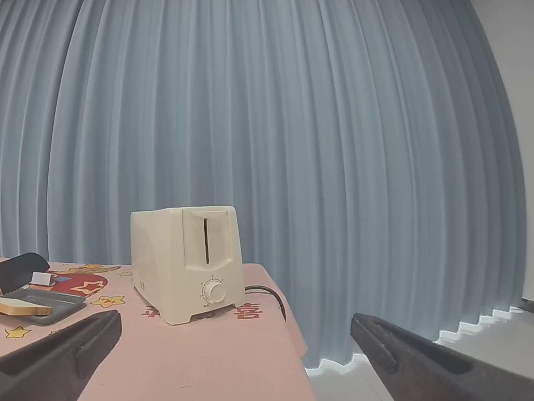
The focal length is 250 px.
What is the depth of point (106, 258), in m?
1.209
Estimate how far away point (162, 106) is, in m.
1.220
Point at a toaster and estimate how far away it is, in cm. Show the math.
Location: (189, 263)
Endpoints: (180, 207), (192, 317)
Size in pixels = √((192 − 180)² + (317 − 207)²) = 111 px
Actual size ≈ 15.4 cm
Distance from the camera = focal length × actual size / size in pixels = 250 × 15.4 / 111 = 34.7 cm
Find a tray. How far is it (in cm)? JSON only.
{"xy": [53, 300], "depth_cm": 34.9}
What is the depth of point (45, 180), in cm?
116.2
